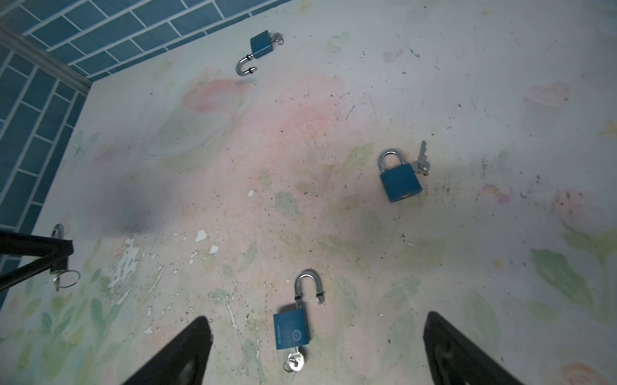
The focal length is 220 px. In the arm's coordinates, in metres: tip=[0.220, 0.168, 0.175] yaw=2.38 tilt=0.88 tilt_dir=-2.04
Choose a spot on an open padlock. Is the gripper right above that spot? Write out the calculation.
Open padlock: at (291, 328)
Where the gripper would land: (362, 304)
Error right in the image ≈ -0.078 m
Error up in the image ≈ -0.023 m
Image right, in the arm's axes = (cos(yaw), sin(yaw)) = (cos(2.38), sin(2.38)) = (-0.724, 0.690)
Image up, in the arm's axes = (-sin(yaw), cos(yaw)) = (-0.690, -0.724)
Move = error right · image right + error up · image up = -0.078 · (-0.724, 0.690) + (-0.023) · (-0.690, -0.724) = (0.072, -0.037) m
Goal = tip + move = (0.220, 0.168) + (0.072, -0.037) = (0.292, 0.131) m
Length of the move = √(0.072² + (-0.037)²) = 0.081 m
Lined up (within 0.02 m)? 0.081 ≥ 0.02, so no
